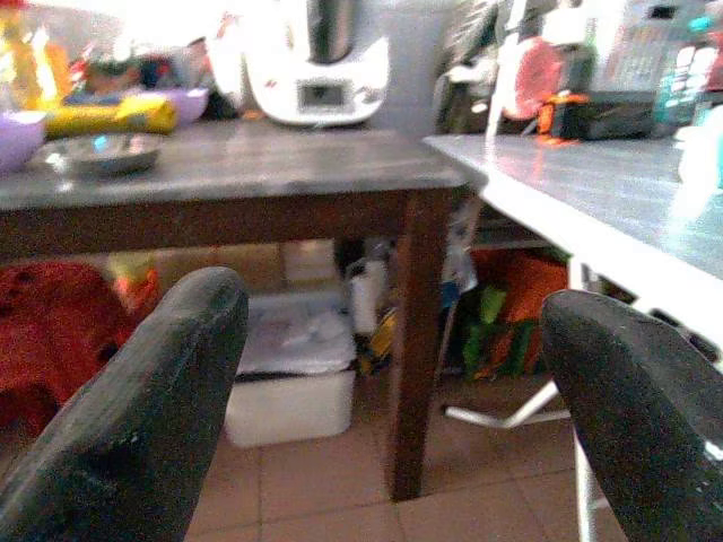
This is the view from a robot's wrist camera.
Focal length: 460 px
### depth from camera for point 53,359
75cm

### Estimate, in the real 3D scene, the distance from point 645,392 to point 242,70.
114cm

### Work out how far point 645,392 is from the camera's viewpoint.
7cm

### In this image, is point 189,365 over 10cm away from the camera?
no

